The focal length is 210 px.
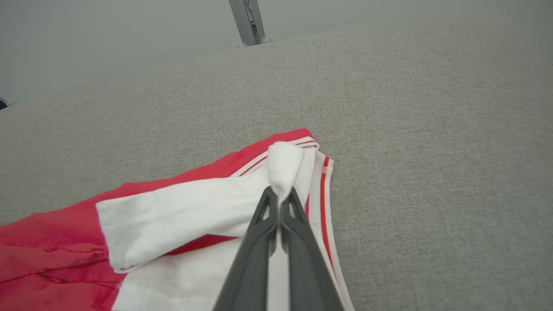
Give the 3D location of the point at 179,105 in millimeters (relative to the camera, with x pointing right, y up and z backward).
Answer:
(-118, 62, -260)

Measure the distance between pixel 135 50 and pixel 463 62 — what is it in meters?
0.764

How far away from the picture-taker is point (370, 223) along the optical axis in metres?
0.147

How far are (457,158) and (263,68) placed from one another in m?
0.233

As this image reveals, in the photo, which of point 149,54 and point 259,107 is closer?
point 259,107

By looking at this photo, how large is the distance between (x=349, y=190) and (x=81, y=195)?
9.86 inches

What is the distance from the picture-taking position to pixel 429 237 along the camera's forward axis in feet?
0.447

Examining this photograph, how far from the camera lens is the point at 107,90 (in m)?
0.327

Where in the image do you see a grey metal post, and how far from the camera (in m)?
[248, 21], 0.558 m

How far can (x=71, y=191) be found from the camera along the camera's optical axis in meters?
0.210

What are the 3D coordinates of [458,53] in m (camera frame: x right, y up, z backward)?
(0.221, 0.123, -0.247)

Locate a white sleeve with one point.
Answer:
[283,166]

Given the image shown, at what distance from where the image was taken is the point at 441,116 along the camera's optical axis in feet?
0.626

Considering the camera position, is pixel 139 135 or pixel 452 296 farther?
pixel 139 135

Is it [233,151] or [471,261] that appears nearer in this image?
[471,261]

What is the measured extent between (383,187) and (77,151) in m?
0.328

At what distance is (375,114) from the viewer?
0.203 meters

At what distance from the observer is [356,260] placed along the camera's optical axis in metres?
0.136

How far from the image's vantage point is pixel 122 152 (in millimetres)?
228
